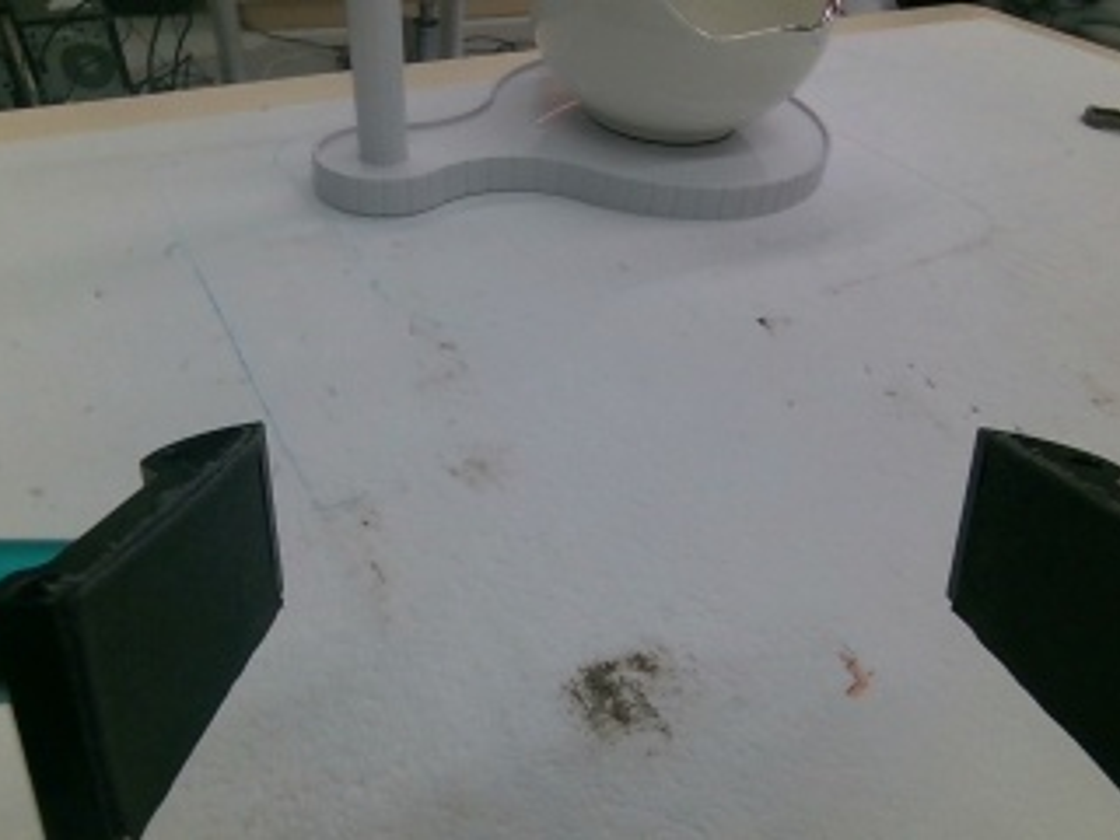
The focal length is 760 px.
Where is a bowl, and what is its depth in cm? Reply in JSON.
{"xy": [677, 68], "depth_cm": 30.8}
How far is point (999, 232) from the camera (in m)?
0.366
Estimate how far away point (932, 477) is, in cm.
22.9
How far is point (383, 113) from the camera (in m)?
0.307
